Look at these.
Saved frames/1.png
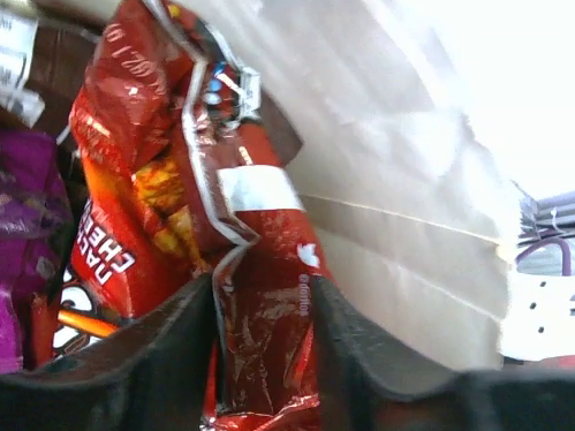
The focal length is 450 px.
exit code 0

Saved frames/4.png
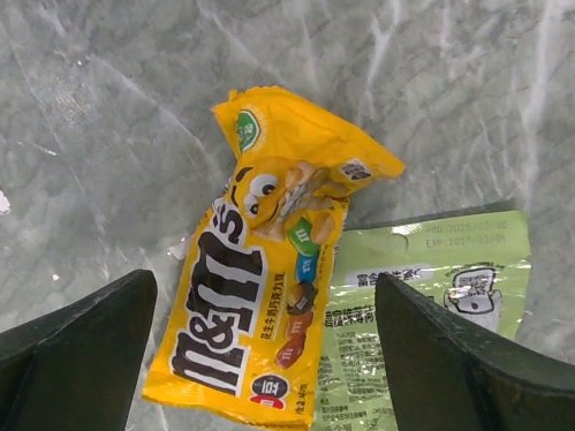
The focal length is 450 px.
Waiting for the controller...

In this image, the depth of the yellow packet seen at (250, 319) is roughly 14.2 cm.
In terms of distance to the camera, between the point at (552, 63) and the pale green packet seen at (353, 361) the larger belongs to the pale green packet seen at (353, 361).
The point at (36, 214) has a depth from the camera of 15.8 cm.
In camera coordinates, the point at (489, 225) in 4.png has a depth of 16.1 cm.
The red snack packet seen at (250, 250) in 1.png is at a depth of 14.1 cm.
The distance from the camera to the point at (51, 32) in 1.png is 17.3 cm.
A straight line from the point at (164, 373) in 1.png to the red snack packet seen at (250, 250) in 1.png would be 6.4 cm long.
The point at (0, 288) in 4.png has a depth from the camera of 16.6 cm.
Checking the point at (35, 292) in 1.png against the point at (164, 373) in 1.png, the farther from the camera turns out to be the point at (35, 292) in 1.png.
